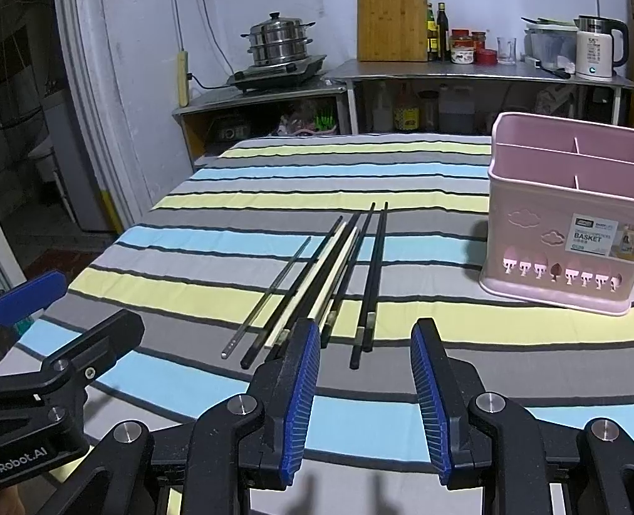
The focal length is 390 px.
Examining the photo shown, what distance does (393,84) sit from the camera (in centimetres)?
149.0

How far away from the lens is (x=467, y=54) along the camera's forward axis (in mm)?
1330

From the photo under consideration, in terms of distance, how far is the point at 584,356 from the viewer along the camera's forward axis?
0.767 feet

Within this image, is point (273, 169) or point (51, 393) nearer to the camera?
point (51, 393)

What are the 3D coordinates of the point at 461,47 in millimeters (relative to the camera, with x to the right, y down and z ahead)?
(583, -874, 1350)

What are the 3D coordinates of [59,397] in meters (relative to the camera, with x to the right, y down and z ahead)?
(-0.095, 0.051, 0.110)

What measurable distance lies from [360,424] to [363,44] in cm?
167.4

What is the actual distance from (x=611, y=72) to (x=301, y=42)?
121.2 centimetres

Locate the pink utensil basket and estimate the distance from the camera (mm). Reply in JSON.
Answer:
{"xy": [571, 221], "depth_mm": 243}

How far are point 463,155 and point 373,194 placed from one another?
19.5 cm

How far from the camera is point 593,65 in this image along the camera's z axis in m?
0.944

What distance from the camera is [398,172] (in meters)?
0.550

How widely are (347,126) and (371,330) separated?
118.8cm

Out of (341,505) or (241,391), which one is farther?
(241,391)

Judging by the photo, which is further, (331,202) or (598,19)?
(598,19)

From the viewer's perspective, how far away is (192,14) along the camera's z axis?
1.423 m

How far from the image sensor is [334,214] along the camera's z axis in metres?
0.476

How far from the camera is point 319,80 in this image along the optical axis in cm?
137.0
